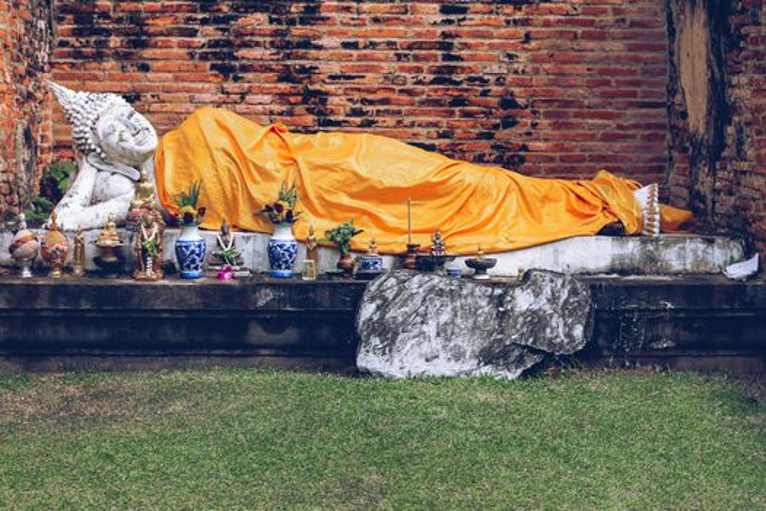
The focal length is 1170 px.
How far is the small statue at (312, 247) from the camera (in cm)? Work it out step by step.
Edges: (313, 227), (315, 268)
True span ~ 23.1 cm
Span in pixels = sqrt((315 - 313)**2 + (268 - 227)**2) = 41 px
Distance = focal length * true span / span in pixels = 1170 * 23.1 / 41 = 659.2 cm
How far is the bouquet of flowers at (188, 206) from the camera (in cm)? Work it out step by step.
Edges: (195, 182), (195, 225)
True span ~ 24.1 cm
Span in pixels = 225 - 182 = 43 px
Distance = focal length * true span / span in pixels = 1170 * 24.1 / 43 = 655.7 cm
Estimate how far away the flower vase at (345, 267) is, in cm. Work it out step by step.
Edges: (346, 253), (346, 277)
True span ~ 13.3 cm
Span in pixels = 277 - 253 = 24 px
Distance = focal length * true span / span in pixels = 1170 * 13.3 / 24 = 648.4 cm
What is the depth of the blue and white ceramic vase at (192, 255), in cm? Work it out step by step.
Edges: (190, 225), (190, 278)
True span ~ 29.5 cm
Span in pixels = 278 - 225 = 53 px
Distance = focal length * true span / span in pixels = 1170 * 29.5 / 53 = 651.2 cm
